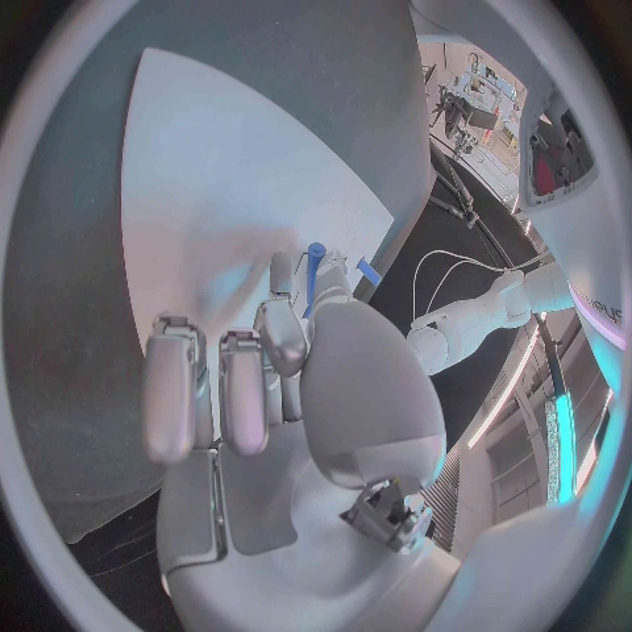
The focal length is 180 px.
The spot at pixel (460, 233) is farther from the camera than the spot at pixel (314, 162) by 44.1 cm.
The camera's distance to the spot at pixel (404, 190) comes out to 27.2 cm.
Along the camera's viewing axis, the spot at pixel (192, 294) is 9.1 cm out.
As the crow flies, the spot at pixel (460, 233) to the spot at pixel (404, 190) is 52.0 cm.
The camera sees the spot at pixel (238, 314) at a depth of 13.3 cm.
In camera coordinates, the spot at pixel (289, 149) has a depth of 8.4 cm.
The depth of the spot at pixel (424, 333) is 33.9 cm.
Between the spot at pixel (289, 149) and the spot at pixel (192, 294), the distance is 8.7 cm.
